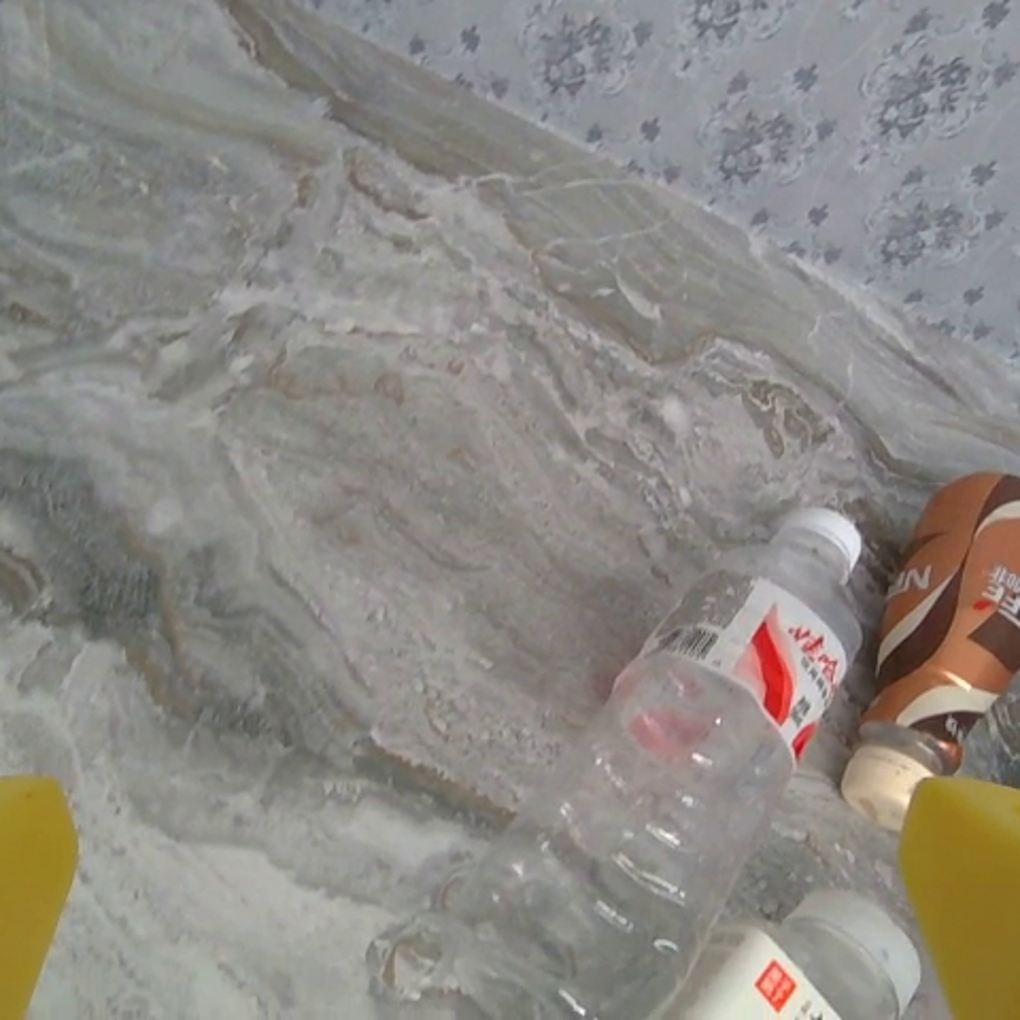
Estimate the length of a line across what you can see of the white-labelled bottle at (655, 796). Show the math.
Actual span: about 5.8 cm
Endpoints: (585, 734), (739, 871)
Span in the image = sqrt((739 - 585)^2 + (871 - 734)^2) = 206 px
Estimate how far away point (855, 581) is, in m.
0.390
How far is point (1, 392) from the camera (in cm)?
29.4
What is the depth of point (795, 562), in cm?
30.7
